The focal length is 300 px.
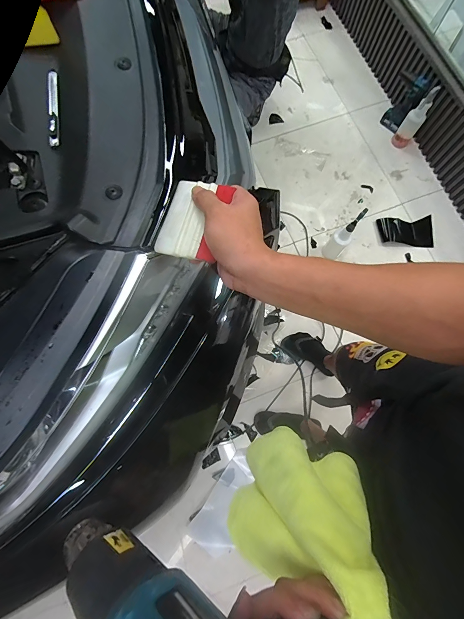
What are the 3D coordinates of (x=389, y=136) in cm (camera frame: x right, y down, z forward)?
(83.8, -92.4, 161.5)

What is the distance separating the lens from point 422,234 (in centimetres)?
149.3

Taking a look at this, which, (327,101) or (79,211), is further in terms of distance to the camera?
(327,101)

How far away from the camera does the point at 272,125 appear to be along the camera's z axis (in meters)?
1.638

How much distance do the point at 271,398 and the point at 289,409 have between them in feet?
0.301

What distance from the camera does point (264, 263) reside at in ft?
0.968

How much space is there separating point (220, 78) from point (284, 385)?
1.100 metres

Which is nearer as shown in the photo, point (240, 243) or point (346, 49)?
point (240, 243)

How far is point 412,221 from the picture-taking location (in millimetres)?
1513

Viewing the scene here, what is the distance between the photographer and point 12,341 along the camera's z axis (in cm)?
27.4

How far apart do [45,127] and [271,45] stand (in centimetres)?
122.7

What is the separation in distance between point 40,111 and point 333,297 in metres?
0.441

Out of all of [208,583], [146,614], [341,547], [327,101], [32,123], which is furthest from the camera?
[327,101]

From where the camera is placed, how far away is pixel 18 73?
405 mm

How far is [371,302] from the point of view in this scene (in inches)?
10.89

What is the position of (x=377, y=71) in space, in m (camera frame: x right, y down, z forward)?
(0.811, -1.330, 1.690)

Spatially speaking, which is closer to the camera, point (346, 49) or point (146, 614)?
point (146, 614)

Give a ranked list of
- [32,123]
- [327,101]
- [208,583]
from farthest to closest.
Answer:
[327,101], [208,583], [32,123]

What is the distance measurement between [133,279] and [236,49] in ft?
4.596

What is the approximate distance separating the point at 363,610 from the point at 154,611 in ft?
0.468

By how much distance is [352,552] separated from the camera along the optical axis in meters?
0.247

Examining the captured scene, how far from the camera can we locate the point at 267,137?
5.328ft

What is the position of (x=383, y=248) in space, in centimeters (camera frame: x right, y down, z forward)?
(73.6, -29.4, 146.8)
